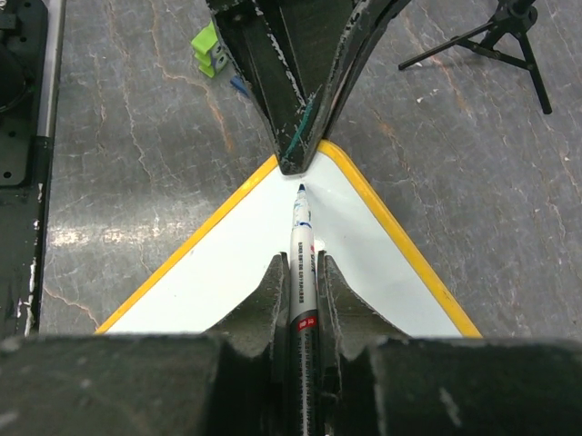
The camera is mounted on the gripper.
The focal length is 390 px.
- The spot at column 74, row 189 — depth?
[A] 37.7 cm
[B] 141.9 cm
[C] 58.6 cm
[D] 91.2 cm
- [A] 37.7 cm
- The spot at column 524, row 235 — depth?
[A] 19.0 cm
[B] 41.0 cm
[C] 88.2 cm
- [B] 41.0 cm
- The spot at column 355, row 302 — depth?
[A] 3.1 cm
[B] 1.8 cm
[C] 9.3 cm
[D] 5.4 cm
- [C] 9.3 cm
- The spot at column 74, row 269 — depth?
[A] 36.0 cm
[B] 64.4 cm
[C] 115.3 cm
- [A] 36.0 cm
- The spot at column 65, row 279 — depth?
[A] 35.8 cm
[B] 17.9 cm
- [A] 35.8 cm
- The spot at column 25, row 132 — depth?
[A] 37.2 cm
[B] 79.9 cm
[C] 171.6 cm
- [A] 37.2 cm
